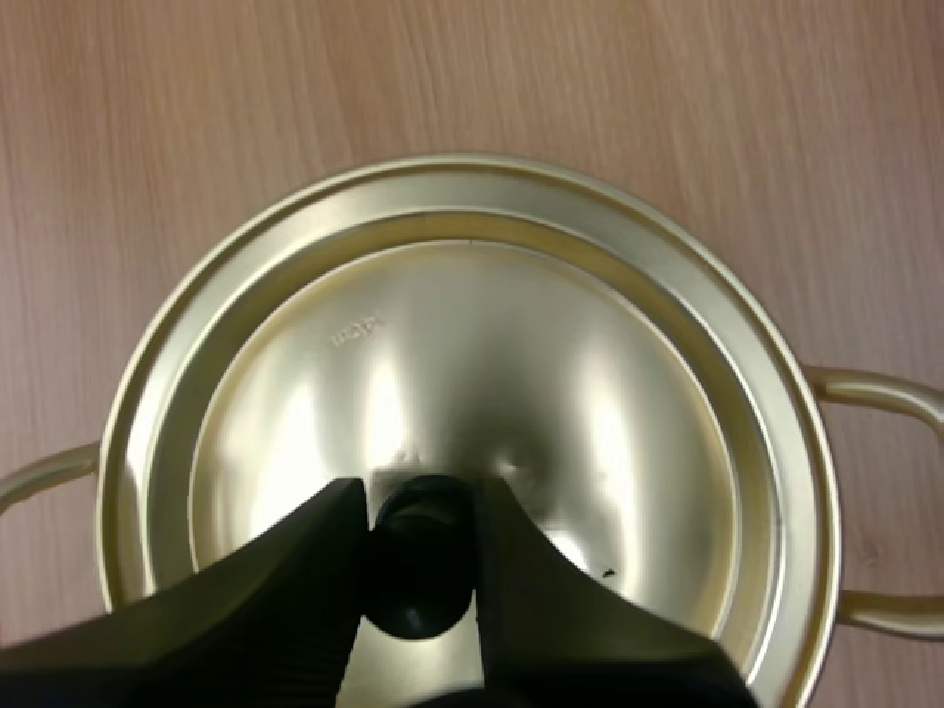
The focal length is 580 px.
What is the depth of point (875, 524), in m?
0.19
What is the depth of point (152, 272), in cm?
22.1
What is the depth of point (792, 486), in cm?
13.6
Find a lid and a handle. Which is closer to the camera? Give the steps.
Lid: at (428, 316), depth ≈ 15.2 cm
Handle: at (916, 618), depth ≈ 12.7 cm
Depths: 12.7 < 15.2
Answer: handle
